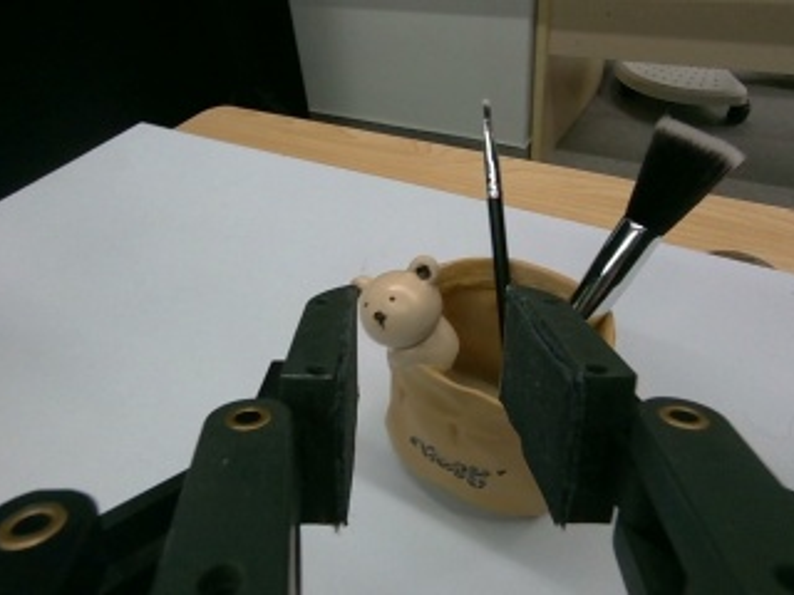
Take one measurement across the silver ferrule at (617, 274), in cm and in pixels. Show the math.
Physical size ≈ 1.3 cm
Endpoints: (596, 260), (629, 282)
Apparent size = √((629 - 596)² + (282 - 260)²) = 40 px
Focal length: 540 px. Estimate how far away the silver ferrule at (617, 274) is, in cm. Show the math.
Depth = focal length × physical size / apparent size = 540 × 1.3 / 40 = 17.6 cm
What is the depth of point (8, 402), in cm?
29.4
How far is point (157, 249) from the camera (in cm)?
38.6
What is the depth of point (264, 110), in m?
1.60
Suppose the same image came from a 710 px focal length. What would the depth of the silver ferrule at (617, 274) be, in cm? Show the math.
Depth = focal length × physical size / apparent size = 710 × 1.3 / 40 = 23.1 cm
